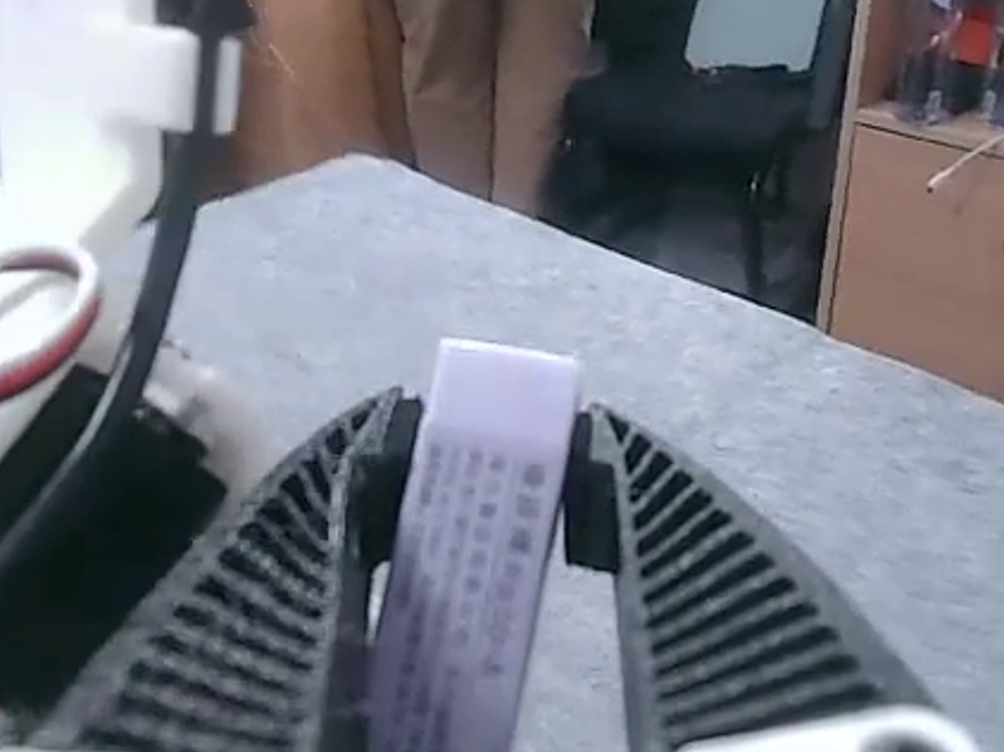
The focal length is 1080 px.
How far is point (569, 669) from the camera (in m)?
0.331
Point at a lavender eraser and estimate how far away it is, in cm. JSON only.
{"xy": [460, 586], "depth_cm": 11.8}
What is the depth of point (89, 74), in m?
0.126
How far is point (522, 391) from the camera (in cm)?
12.4
